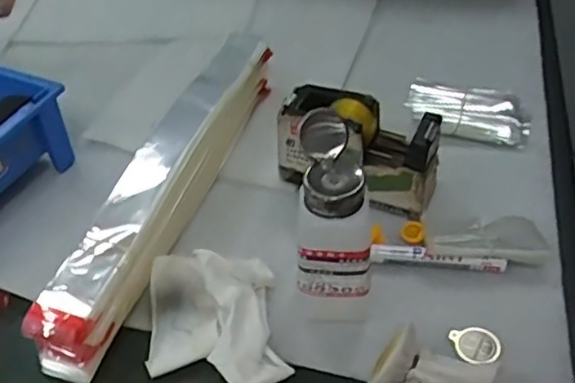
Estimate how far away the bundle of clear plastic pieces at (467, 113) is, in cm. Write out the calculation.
Endpoints: (404, 102), (531, 123)
Actual size: about 12.3 cm
Apparent size = sqrt((531 - 404)^2 + (123 - 102)^2) = 129 px
Focal length: about 630 px
Depth = focal length * actual size / apparent size = 630 * 12.3 / 129 = 60.1 cm
